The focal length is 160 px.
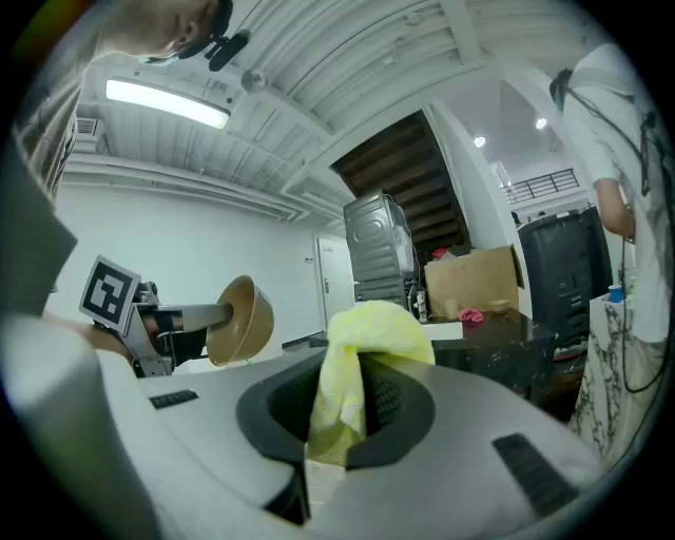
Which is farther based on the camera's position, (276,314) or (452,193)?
(276,314)

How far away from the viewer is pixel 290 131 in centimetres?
143.5

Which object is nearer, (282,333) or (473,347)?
(473,347)

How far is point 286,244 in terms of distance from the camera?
107.40 inches

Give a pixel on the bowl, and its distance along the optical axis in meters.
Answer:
(240, 319), 0.210 meters

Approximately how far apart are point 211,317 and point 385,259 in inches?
51.21

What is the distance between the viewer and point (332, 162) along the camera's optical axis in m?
1.756

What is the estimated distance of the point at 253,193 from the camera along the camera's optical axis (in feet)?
6.565

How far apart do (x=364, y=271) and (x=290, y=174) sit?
5.767ft

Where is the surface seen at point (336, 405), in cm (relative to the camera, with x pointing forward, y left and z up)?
(7.1, 0.1, -7.6)

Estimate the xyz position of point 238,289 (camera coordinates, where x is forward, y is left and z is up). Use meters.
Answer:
(0.205, 0.142, -0.032)

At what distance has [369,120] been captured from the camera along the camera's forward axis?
3.986 ft

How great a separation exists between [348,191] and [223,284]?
89.88 inches

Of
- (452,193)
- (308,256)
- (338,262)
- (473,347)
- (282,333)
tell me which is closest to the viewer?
(473,347)

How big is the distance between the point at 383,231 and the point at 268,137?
1.684 metres

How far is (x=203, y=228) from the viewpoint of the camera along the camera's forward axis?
1753 millimetres

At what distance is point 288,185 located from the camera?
6.440ft

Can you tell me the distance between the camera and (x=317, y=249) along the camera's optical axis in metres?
3.206
